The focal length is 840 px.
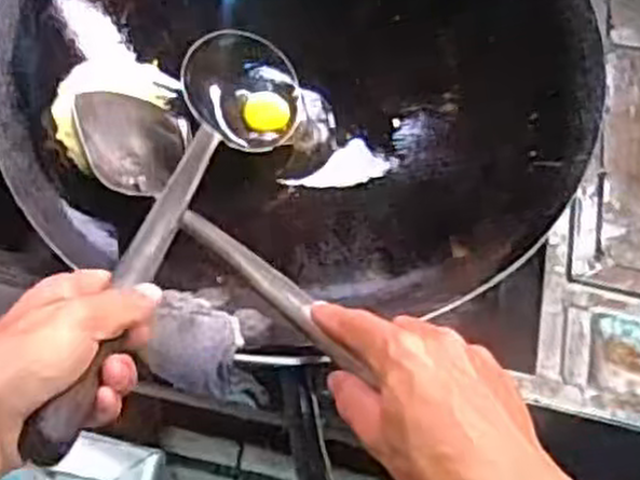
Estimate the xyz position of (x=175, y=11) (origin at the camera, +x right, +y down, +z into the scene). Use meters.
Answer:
(-0.134, -0.212, 0.753)

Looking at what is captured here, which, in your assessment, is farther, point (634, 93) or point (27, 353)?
point (634, 93)

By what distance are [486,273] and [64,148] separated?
336mm

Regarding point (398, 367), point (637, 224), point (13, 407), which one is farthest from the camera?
point (637, 224)

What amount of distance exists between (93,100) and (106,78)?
3.0 centimetres

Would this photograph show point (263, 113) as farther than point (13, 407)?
Yes

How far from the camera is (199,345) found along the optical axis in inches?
20.44

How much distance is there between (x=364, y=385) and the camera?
0.455 metres

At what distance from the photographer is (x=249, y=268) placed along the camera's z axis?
0.554 m

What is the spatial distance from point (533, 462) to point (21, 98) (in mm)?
450

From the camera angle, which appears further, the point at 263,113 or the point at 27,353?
the point at 263,113

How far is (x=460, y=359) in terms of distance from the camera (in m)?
0.432

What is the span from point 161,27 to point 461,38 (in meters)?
0.270

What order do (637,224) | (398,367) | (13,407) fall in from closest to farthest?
(13,407) → (398,367) → (637,224)

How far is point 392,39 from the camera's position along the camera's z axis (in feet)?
2.507

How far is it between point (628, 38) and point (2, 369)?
2.153 ft

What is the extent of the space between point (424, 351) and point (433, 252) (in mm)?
219

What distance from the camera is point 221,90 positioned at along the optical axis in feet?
2.361

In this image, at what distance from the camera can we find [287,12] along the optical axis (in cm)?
77.4

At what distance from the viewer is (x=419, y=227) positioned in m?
0.675

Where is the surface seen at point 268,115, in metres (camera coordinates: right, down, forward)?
(-0.046, -0.110, 0.730)

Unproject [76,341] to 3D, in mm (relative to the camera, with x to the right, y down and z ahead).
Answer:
(-116, 47, 397)

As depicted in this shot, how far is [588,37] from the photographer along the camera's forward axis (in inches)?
26.23
